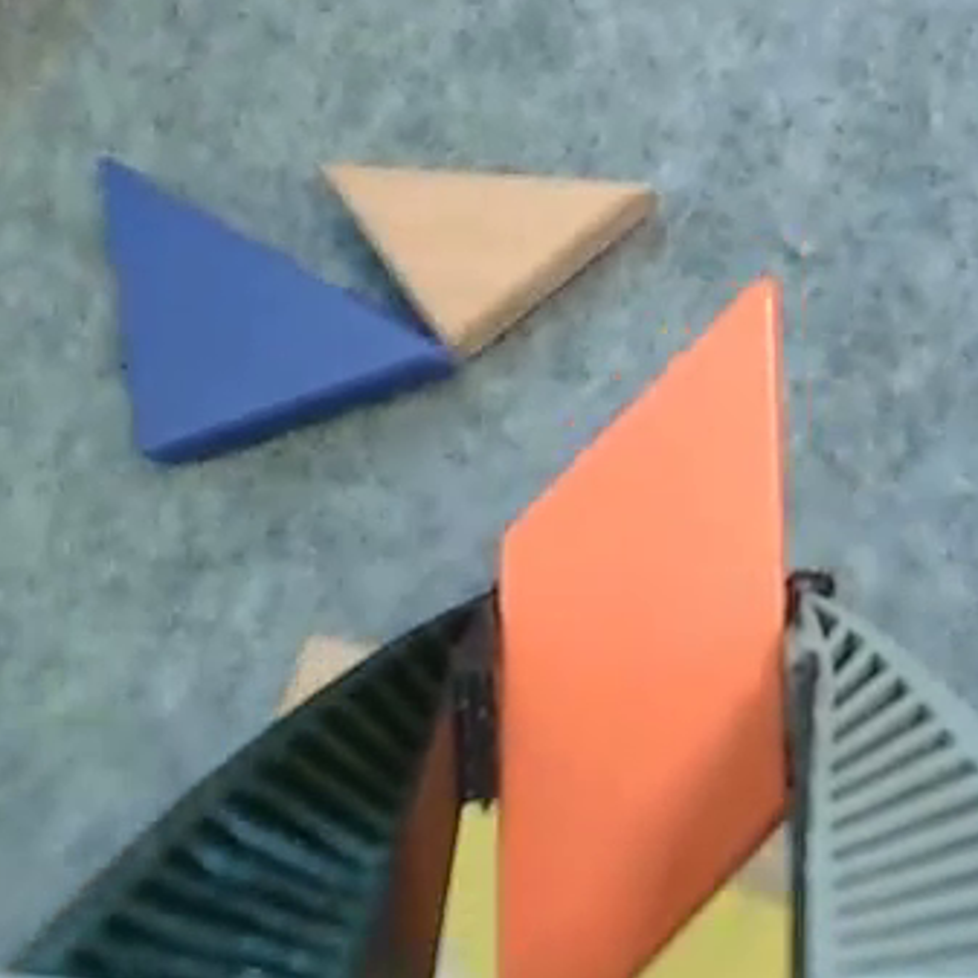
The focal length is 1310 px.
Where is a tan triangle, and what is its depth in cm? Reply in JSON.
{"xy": [486, 239], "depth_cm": 17.5}
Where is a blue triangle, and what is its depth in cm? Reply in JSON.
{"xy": [245, 329], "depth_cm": 18.2}
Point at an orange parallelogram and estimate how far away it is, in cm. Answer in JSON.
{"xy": [651, 660], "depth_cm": 12.2}
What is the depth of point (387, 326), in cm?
17.6
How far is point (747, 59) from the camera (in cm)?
17.8
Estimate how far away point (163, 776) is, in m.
0.186
